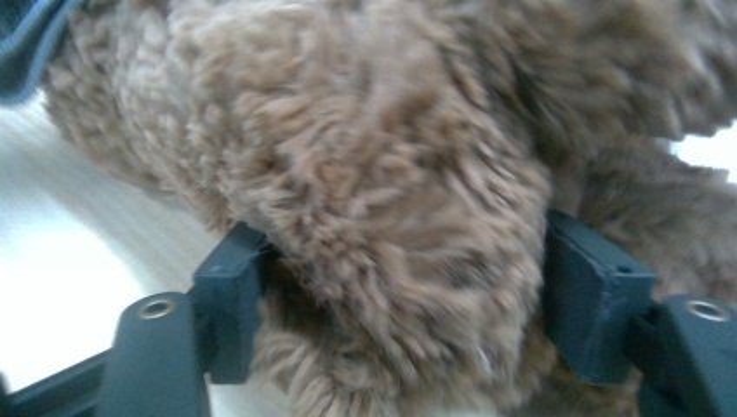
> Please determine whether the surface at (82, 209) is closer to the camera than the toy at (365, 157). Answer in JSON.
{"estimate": false}
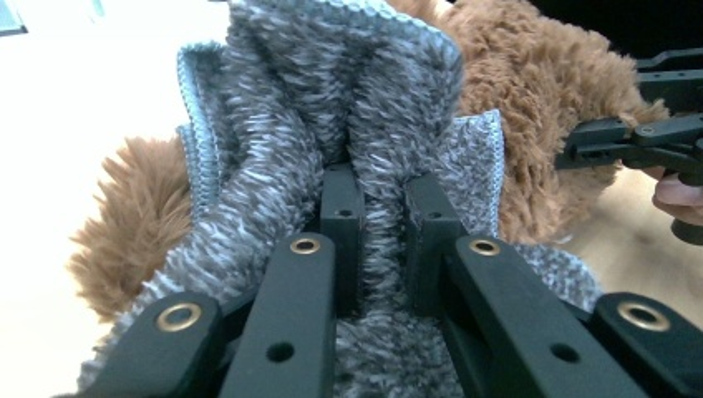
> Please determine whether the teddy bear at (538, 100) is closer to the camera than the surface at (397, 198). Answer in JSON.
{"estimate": false}
